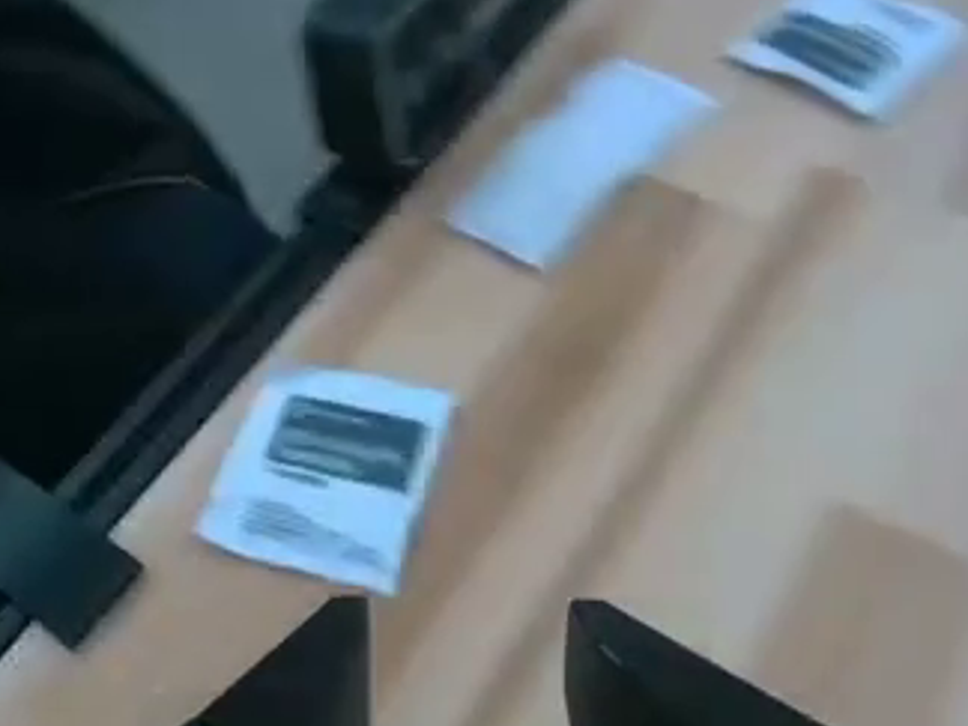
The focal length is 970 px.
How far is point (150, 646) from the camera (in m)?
0.224
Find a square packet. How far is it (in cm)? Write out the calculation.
Pixel: (330, 479)
Endpoints: (233, 438), (423, 502)
Apparent span = sqrt((423 - 233)^2 + (502 - 438)^2) = 200 px
True span ≈ 5.3 cm
Depth = focal length * true span / apparent span = 970 * 5.3 / 200 = 25.7 cm
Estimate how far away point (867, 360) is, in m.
0.238
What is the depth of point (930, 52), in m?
0.292
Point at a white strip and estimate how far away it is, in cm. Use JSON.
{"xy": [584, 156], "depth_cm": 28.8}
